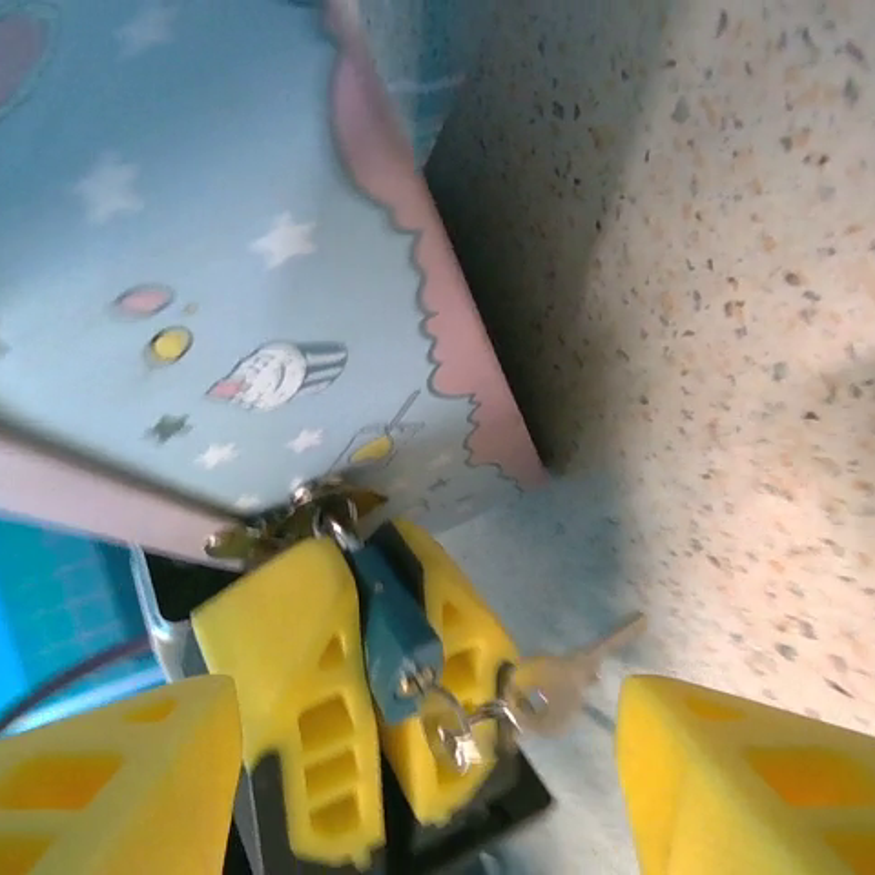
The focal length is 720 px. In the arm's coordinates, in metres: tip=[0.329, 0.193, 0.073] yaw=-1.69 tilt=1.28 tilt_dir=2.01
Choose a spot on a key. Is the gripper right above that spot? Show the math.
Key: pixel (545, 697)
Spot straight below the gripper: (850, 545)
Offset right in the picture ~ -0.001 m
Offset up in the picture ~ -0.029 m
Picture right, in the arm's axes = (cos(yaw), sin(yaw)) = (cos(-1.69), sin(-1.69)) = (-0.119, -0.993)
Picture up, in the arm's axes = (-sin(yaw), cos(yaw)) = (0.993, -0.119)
Move = offset right * picture right + offset up * picture up = -0.001 * (-0.119, -0.993) + (-0.029) * (0.993, -0.119) = (-0.029, 0.004) m
Target = tip + move = (0.329, 0.193) + (-0.029, 0.004) = (0.300, 0.197) m
Distance to move = sqrt((-0.029)**2 + 0.004**2) = 0.029 m
Lined up (within 0.02 m)? 0.029 >= 0.02, so no
